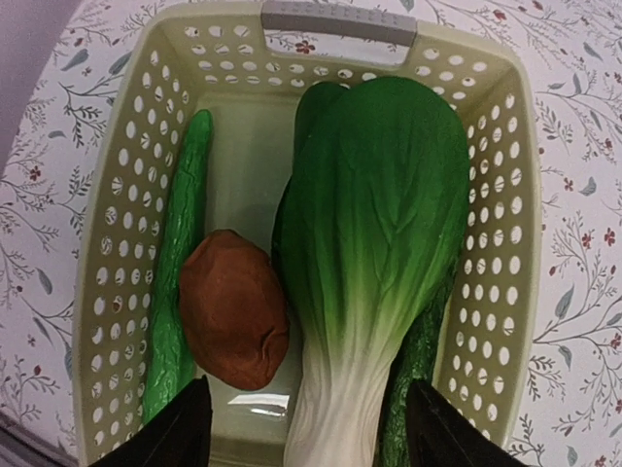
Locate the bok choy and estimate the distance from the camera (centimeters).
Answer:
[364,233], 14.6 centimeters

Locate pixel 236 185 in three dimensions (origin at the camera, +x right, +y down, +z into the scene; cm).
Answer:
(-4.7, -2.9, 21.2)

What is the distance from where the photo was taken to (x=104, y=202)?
136mm

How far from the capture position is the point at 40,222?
212mm

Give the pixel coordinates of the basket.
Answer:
(496,195)

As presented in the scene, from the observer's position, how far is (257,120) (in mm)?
218

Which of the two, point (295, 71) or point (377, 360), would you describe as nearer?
point (377, 360)

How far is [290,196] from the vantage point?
169 mm

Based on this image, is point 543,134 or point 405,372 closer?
point 405,372

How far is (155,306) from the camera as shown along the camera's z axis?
0.582ft

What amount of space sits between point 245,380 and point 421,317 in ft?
0.332

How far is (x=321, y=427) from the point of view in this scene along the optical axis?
0.472 feet

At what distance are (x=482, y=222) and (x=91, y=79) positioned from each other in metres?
0.324

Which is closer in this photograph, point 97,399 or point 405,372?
point 97,399

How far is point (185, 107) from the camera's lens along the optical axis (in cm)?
20.2

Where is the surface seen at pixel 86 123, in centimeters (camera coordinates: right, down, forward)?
(-18.3, -8.8, 22.4)

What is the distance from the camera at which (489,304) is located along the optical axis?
15.6 centimetres

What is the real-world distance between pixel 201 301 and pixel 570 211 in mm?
278

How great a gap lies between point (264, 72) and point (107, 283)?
0.153 metres
